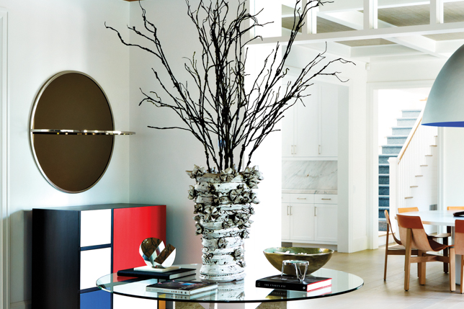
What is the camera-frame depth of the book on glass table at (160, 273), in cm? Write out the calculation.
Edge pixels: (116, 273), (195, 272)
Physical span parallel to the image plane ≈ 37.1 cm
Span in pixels = sqrt((195 - 116)^2 + (273 - 272)^2) = 79 px
Focal length ≈ 810 px
Depth = focal length * physical span / span in pixels = 810 * 37.1 / 79 = 380.4 cm
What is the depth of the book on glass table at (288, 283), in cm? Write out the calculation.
Edge pixels: (255, 281), (331, 284)
Physical span parallel to the image plane ≈ 32.0 cm
Span in pixels = sqrt((331 - 255)^2 + (284 - 281)^2) = 76 px
Depth = focal length * physical span / span in pixels = 810 * 32.0 / 76 = 341.1 cm
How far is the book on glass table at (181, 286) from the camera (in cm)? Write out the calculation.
Edge pixels: (146, 286), (215, 288)
Physical span parallel to the image plane ≈ 29.7 cm
Span in pixels = sqrt((215 - 146)^2 + (288 - 286)^2) = 69 px
Depth = focal length * physical span / span in pixels = 810 * 29.7 / 69 = 348.7 cm
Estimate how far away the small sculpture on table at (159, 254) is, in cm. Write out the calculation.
Edge pixels: (139, 252), (175, 252)
Physical span parallel to the image plane ≈ 17.5 cm
Span in pixels = 175 - 139 = 36 px
Depth = focal length * physical span / span in pixels = 810 * 17.5 / 36 = 393.8 cm
